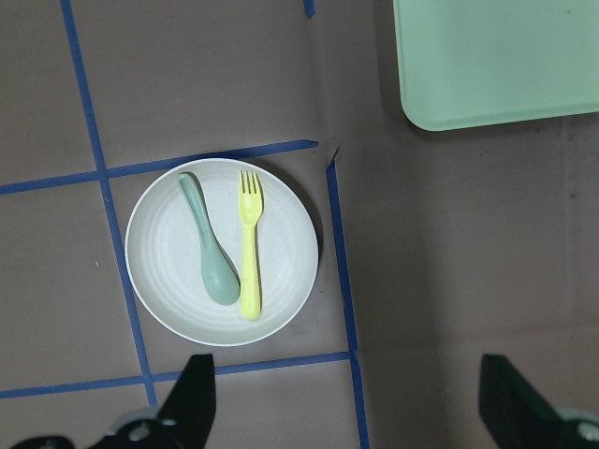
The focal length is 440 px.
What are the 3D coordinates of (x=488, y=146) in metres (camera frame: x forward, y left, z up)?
(0.459, -0.190, 0.081)

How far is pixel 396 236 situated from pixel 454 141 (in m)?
0.117

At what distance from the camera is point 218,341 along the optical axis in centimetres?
50.3

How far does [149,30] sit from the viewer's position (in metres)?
0.446

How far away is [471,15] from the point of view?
43.0 centimetres

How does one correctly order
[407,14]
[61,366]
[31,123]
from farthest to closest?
[61,366] → [31,123] → [407,14]

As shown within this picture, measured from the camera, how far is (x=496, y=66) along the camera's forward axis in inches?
17.28

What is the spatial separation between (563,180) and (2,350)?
671 millimetres

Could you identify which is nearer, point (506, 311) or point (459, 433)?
point (506, 311)

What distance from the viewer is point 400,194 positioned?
0.473 metres

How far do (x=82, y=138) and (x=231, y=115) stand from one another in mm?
164

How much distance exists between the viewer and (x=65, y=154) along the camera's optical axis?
18.76 inches

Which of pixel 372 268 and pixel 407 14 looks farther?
pixel 372 268

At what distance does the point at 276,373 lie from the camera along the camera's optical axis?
52.2cm

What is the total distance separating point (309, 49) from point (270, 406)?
41.1 centimetres

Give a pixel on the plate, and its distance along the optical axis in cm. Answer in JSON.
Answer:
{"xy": [159, 281], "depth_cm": 49.1}

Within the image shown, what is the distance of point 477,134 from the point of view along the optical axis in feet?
1.500

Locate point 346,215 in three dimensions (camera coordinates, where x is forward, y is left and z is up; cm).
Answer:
(48.1, -4.4, 0.9)
